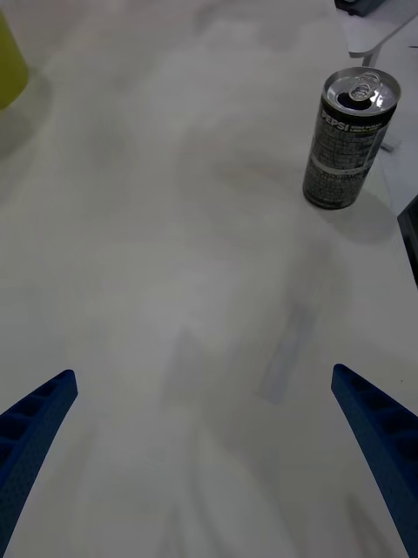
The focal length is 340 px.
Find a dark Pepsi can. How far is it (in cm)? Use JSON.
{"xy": [349, 140], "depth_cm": 24.6}
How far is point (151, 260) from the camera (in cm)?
31.3
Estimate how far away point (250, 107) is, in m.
0.396
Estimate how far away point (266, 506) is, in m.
0.218
